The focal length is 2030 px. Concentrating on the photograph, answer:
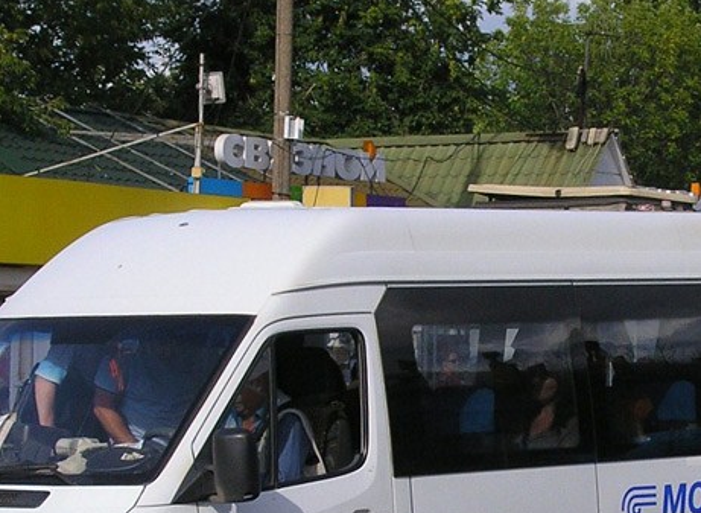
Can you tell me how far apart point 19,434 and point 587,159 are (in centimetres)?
2593

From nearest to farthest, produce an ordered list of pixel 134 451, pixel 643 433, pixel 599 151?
pixel 134 451 < pixel 643 433 < pixel 599 151

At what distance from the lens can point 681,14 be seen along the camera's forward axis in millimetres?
37107

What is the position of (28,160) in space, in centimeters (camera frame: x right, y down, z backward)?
(-467, -138, -2981)

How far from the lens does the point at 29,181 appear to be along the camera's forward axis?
75.0ft

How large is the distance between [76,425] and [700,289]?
318 centimetres

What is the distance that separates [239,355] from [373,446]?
27.0 inches

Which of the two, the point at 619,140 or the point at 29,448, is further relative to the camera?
the point at 619,140

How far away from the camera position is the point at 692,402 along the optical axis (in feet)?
30.4

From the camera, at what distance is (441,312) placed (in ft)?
27.8

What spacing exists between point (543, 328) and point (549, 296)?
0.51ft

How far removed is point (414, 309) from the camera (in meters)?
8.39

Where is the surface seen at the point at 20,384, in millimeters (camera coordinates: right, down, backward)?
(-1306, 507, -8086)

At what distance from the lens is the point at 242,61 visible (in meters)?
47.3

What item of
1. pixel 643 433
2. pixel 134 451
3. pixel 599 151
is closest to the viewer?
pixel 134 451

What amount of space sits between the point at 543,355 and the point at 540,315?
18cm

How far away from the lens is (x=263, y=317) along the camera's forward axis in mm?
7938

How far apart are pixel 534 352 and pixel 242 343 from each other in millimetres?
1513

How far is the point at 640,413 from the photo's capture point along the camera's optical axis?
9046 millimetres

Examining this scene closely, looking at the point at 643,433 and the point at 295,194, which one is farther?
the point at 295,194

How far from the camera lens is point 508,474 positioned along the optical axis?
8.48 metres

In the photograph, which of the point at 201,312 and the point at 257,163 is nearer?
the point at 201,312

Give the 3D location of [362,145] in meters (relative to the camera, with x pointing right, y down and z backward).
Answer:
(0.20, -1.82, -33.66)
